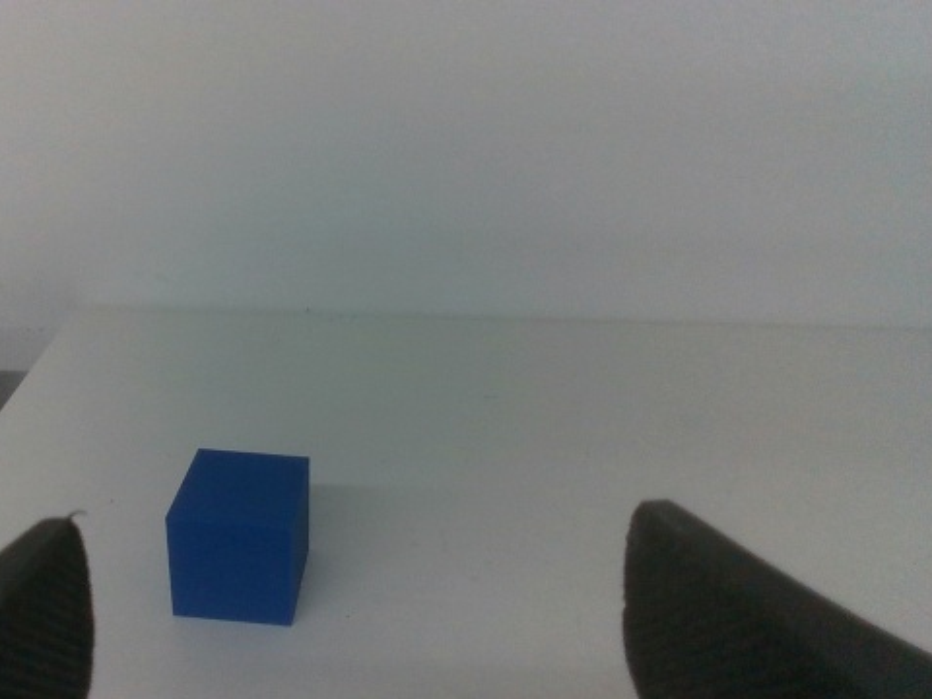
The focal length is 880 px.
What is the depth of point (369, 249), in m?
0.63
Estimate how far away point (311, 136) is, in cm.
59.1
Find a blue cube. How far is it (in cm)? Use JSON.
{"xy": [239, 534], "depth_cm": 34.2}
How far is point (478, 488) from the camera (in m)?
0.45
